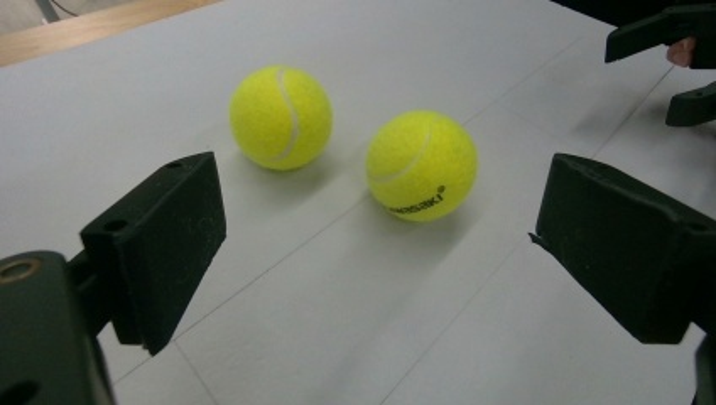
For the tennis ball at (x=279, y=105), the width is 6 cm.
